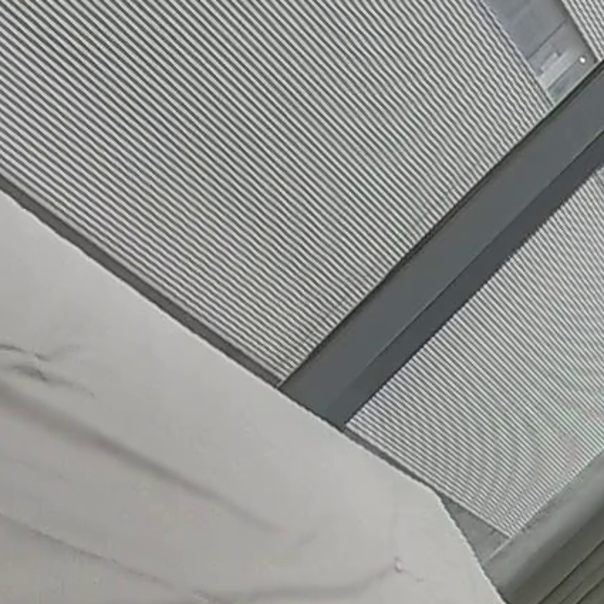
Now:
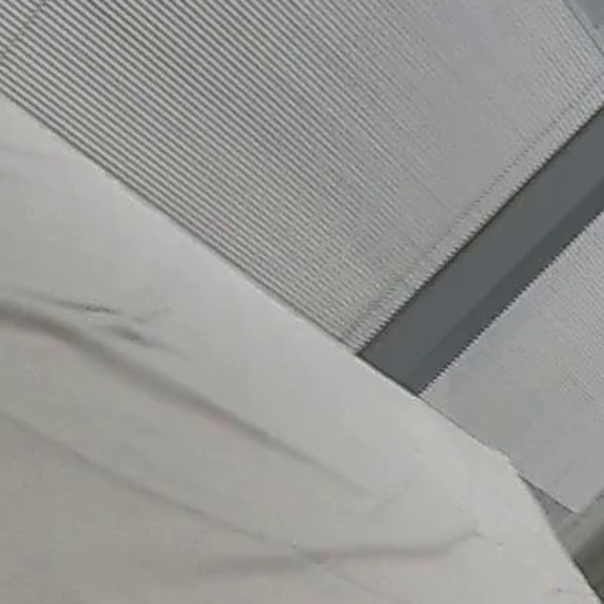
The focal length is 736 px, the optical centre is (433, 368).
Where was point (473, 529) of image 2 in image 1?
[396, 564]
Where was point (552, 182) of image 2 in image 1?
[477, 213]
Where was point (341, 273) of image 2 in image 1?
[267, 305]
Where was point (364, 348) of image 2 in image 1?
[286, 382]
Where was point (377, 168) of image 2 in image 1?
[301, 198]
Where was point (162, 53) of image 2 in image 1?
[84, 80]
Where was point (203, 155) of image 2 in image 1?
[125, 184]
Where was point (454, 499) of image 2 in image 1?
[376, 534]
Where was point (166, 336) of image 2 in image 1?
[76, 372]
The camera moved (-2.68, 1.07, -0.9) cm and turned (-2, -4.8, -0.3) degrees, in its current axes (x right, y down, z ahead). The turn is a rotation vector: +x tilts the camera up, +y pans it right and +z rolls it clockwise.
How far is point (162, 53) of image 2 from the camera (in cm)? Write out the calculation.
Match in image 1: (84, 80)
Lens distortion: too large to triangulate
Depth by eye ~ 108.7 cm
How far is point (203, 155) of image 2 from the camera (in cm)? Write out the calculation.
Match in image 1: (125, 184)
Lens distortion: too large to triangulate
Depth by eye ~ 120.2 cm
